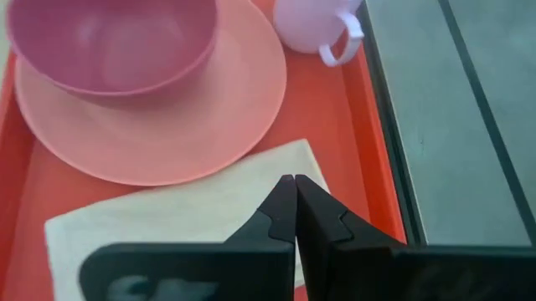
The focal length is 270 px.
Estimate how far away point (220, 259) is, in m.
0.035
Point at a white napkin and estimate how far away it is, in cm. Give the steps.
Pixel: (196, 211)
Edge pixels: (50, 266), (313, 156)
Apparent size = sqrt((313 - 50)^2 + (266 - 156)^2) = 285 px
Real size: about 24.2 cm
Depth = focal length * real size / apparent size = 270 * 24.2 / 285 = 22.9 cm
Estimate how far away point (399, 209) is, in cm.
26.4
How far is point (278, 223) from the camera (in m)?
0.069
